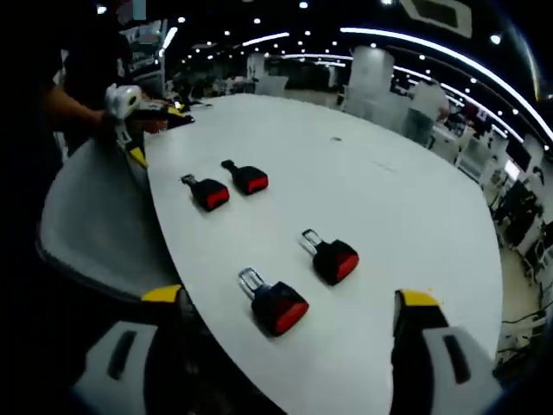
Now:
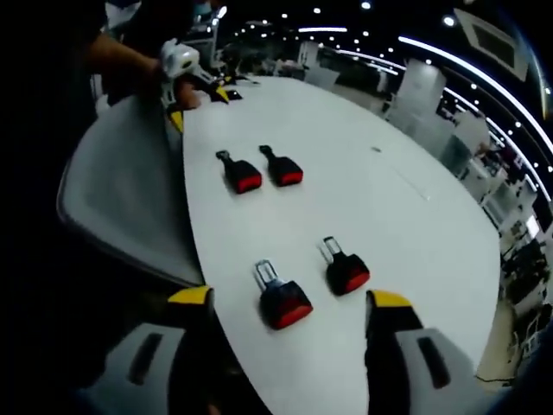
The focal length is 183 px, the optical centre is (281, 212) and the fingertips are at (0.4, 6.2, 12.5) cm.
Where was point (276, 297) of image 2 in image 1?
[268, 302]
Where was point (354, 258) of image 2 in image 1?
[338, 244]
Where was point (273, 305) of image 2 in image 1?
[267, 311]
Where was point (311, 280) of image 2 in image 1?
[299, 276]
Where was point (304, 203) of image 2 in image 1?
[275, 205]
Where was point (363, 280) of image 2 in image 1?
[353, 264]
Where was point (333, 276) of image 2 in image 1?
[321, 267]
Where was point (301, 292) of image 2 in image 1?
[292, 292]
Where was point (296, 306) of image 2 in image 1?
[291, 307]
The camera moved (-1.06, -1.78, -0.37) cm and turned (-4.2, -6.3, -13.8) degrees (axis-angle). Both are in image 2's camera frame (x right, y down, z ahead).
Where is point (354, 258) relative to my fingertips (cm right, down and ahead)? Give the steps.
Match in image 1: (338, 244)
Lens distortion: too large to triangulate
Depth ≈ 23.3 cm
Right of the camera ≈ 10.0 cm
Down from the camera ≈ 6.4 cm
From the fingertips = (right, down, depth) - fingertips = (10.0, 6.4, 23.3) - (0.4, 6.2, 12.5) = (9.6, 0.2, 10.8) cm
If I closed now, would that point be between the fingertips? no
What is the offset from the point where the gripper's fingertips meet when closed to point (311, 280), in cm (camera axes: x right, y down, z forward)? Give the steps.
Match in image 1: (299, 276)
Lens distortion: too large to triangulate
Depth ≈ 23.3 cm
Right of the camera ≈ 4.0 cm
Down from the camera ≈ 9.2 cm
From the fingertips = (right, down, depth) - fingertips = (4.0, 9.2, 23.3) - (0.4, 6.2, 12.5) = (3.6, 3.0, 10.8) cm
If I closed now, would that point be between the fingertips? no
